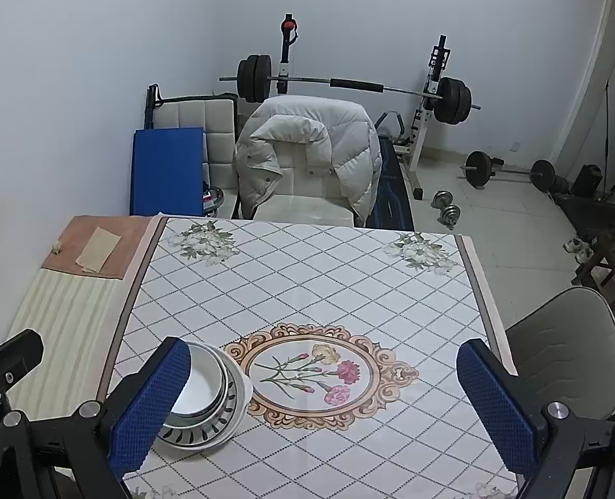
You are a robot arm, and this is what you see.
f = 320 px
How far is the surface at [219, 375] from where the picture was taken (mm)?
Somewhere near 432 millimetres.
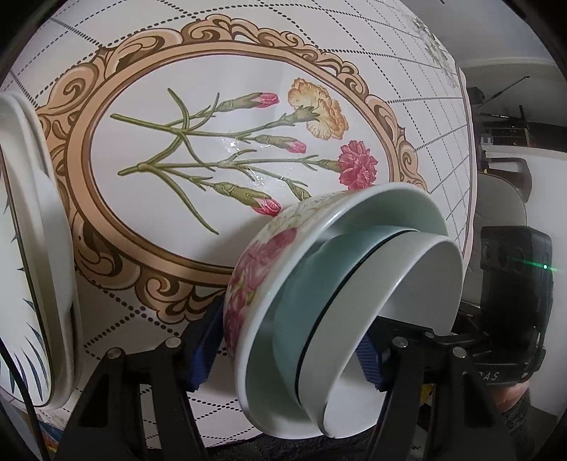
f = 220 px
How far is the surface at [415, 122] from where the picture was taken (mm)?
Somewhere near 183 millimetres.
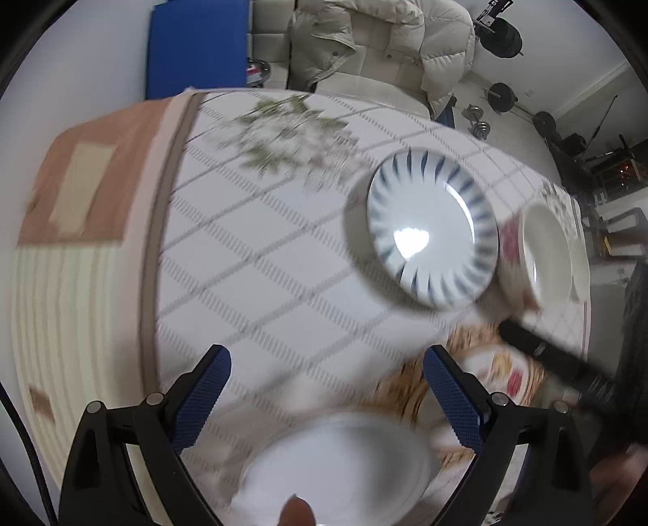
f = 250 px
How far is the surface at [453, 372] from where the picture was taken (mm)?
Somewhere near 83 millimetres.
